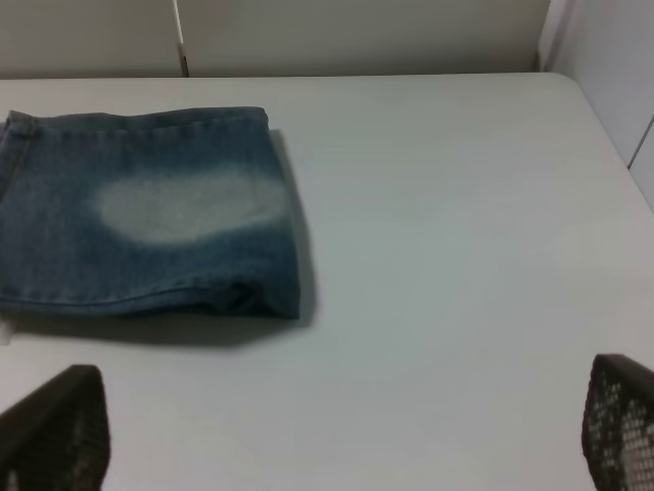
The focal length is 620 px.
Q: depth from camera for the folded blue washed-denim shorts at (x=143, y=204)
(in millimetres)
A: 503 millimetres
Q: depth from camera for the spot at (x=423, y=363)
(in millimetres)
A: 430 millimetres
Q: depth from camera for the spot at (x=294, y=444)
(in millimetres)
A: 389 millimetres
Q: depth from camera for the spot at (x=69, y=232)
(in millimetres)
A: 475 millimetres
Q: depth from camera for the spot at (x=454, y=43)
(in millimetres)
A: 714 millimetres
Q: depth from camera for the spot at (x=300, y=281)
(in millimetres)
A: 478 millimetres
